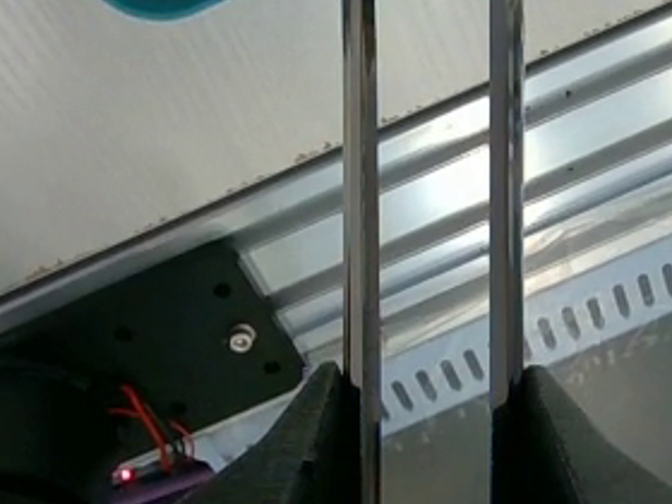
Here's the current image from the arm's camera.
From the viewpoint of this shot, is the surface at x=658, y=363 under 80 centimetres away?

yes

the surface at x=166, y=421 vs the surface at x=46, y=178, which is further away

The surface at x=166, y=421 sits farther back.

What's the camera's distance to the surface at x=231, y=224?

Its depth is about 34.7 centimetres.

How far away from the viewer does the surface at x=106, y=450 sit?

Somewhere near 35.4 centimetres.

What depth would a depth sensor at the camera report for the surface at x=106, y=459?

I'd estimate 35.1 centimetres.

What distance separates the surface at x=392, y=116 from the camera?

About 33.2 centimetres from the camera.

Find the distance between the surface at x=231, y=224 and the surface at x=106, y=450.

9.4 centimetres or so.

